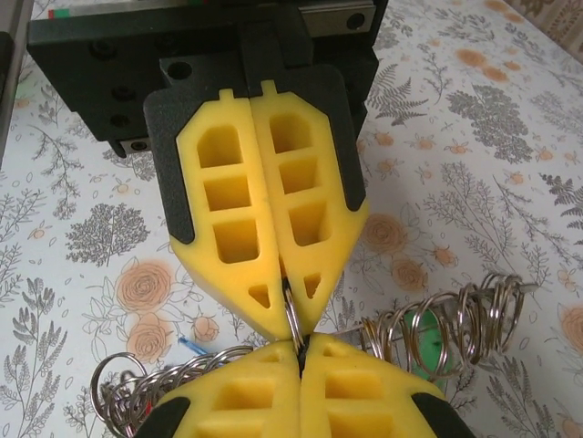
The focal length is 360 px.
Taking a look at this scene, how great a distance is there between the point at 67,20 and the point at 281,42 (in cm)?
5.4

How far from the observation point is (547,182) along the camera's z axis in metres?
0.355

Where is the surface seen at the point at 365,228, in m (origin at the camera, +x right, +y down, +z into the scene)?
(0.062, 0.008, 0.307)

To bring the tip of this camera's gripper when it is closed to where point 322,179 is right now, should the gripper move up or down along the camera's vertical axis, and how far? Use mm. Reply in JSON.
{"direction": "up", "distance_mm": 46}

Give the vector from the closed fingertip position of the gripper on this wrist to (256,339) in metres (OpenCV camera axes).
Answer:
(-0.027, 0.049, 0.154)

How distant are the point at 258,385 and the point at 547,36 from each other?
2.187ft

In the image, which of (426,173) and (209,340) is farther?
(426,173)

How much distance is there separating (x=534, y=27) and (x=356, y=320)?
1.834ft

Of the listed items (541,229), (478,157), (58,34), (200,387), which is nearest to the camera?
(200,387)

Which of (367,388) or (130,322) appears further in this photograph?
(130,322)

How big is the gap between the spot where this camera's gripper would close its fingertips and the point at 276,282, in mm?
22

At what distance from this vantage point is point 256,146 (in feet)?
0.292

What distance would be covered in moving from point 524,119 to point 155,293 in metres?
0.433

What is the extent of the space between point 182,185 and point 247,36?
43 mm

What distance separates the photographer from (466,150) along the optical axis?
37.2cm

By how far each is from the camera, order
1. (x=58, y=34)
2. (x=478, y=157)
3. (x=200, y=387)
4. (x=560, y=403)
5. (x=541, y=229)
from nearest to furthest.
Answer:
(x=200, y=387)
(x=58, y=34)
(x=560, y=403)
(x=541, y=229)
(x=478, y=157)

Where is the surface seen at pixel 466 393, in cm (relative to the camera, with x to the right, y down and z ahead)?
(11.7, 11.8, 23.8)

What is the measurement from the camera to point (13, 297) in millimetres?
251

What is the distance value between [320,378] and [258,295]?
0.028m

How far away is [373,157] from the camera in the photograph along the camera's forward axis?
356 millimetres

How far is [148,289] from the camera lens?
0.262 m

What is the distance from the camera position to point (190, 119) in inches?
3.46

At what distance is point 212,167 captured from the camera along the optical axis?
0.317 ft

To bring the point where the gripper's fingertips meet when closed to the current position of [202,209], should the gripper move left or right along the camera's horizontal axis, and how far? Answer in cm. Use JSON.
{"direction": "left", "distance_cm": 2.3}

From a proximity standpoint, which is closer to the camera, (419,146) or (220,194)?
(220,194)

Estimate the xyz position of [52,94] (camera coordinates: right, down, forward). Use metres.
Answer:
(-0.257, -0.132, 0.373)

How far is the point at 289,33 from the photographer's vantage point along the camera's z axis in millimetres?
96
